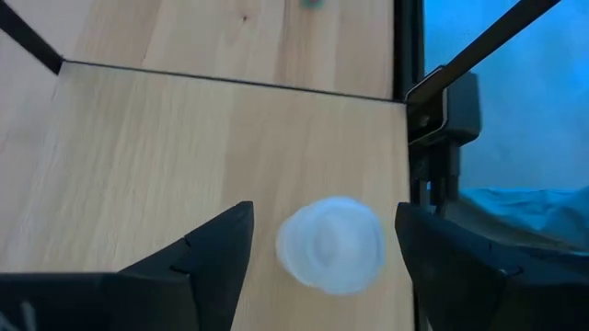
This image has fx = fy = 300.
Tell the distance of the fingers tips to the round white cap located at x=332, y=244. Give it in mm.
=> 15 millimetres
